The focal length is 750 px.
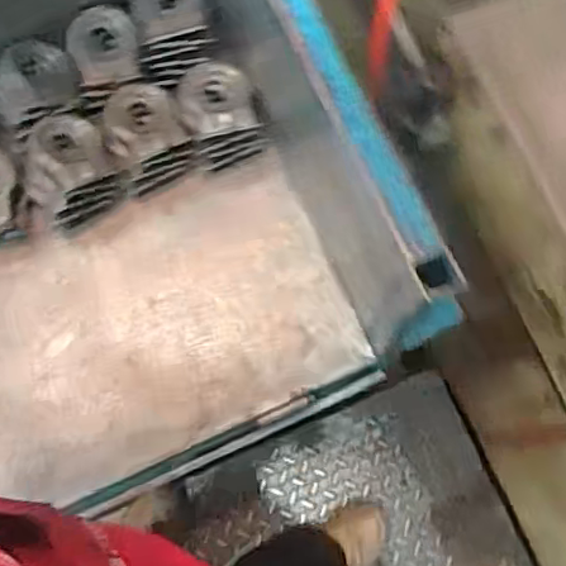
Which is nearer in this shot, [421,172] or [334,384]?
[421,172]

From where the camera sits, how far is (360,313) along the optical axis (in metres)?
0.992

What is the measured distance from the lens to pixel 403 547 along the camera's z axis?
48.78 inches

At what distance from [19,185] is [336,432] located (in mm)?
653

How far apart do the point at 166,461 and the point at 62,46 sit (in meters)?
0.563

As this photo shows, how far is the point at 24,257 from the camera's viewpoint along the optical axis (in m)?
0.992

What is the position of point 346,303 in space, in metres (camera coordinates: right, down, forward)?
(0.085, 0.027, 1.000)

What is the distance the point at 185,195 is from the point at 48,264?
203mm

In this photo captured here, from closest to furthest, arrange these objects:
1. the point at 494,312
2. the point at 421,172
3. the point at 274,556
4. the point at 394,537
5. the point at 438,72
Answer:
the point at 438,72 < the point at 421,172 < the point at 494,312 < the point at 274,556 < the point at 394,537

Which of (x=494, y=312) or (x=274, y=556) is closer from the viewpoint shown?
(x=494, y=312)

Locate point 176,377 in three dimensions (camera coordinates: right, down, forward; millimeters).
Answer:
(-140, 125, 990)

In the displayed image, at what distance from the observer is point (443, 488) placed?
128.3 centimetres

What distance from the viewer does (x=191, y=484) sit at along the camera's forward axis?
123.5 cm

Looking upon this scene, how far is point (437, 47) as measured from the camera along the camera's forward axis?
653mm

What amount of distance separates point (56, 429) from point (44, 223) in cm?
26.8

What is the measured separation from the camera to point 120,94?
100.9cm

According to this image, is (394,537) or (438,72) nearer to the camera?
(438,72)

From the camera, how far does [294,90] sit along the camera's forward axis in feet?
3.280

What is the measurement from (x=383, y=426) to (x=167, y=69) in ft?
2.243

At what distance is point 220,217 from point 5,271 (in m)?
0.290

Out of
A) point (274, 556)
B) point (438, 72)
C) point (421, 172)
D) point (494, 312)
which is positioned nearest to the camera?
point (438, 72)

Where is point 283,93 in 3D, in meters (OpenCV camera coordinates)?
(0.000, -0.257, 1.002)

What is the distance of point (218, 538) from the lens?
1.220 metres
